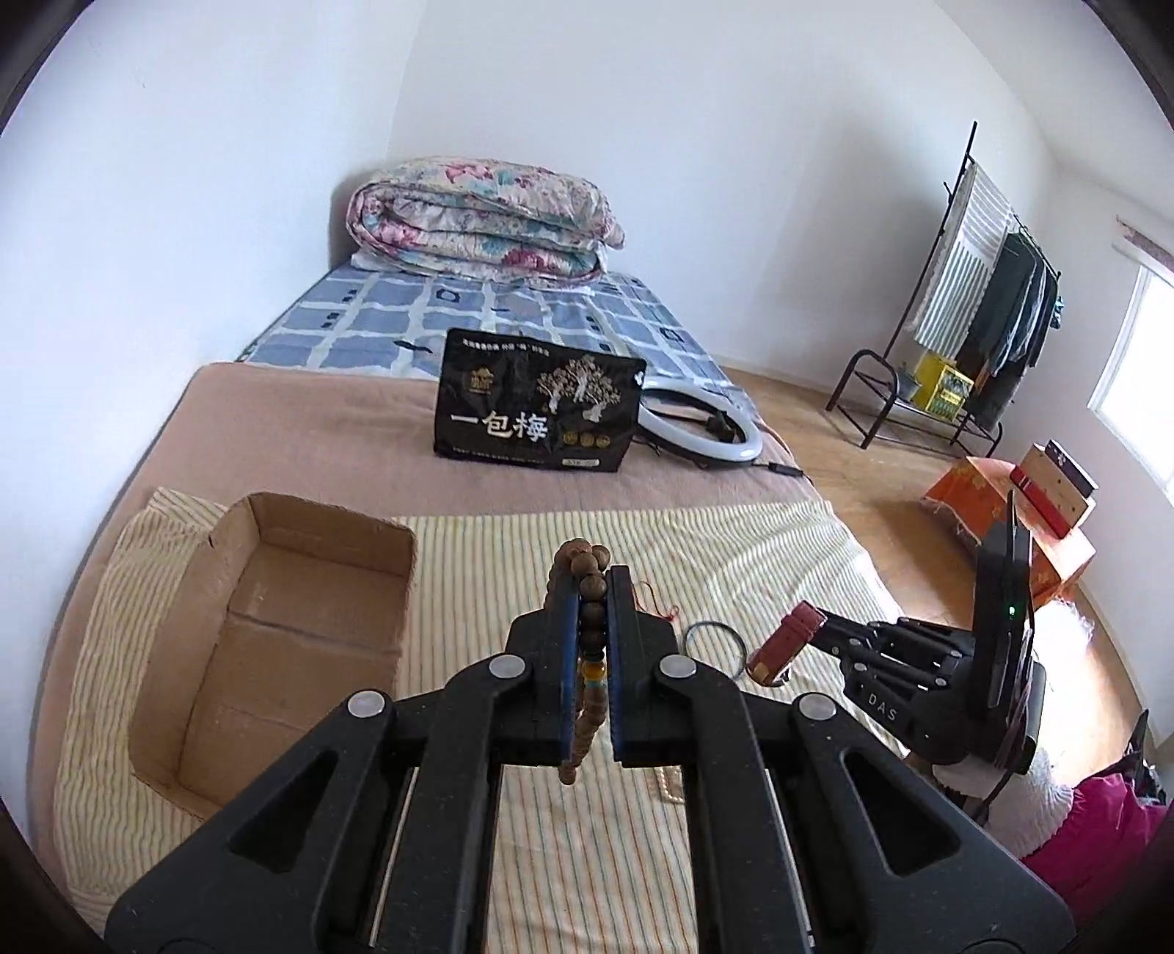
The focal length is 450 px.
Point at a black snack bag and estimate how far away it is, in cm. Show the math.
Position in the image: (532, 402)
Opposite edges: (439, 390), (636, 416)
Span in pixels = √((636 - 439)² + (416 - 390)²) = 199 px
True span ≈ 23.1 cm
Distance from the camera = focal length × true span / span in pixels = 450 × 23.1 / 199 = 52.2 cm
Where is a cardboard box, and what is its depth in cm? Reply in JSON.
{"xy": [287, 617], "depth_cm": 28.7}
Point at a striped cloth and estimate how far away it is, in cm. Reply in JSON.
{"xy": [935, 312], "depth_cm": 151.7}
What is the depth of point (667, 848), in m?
0.23
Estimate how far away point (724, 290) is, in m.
1.77
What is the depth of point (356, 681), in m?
0.27
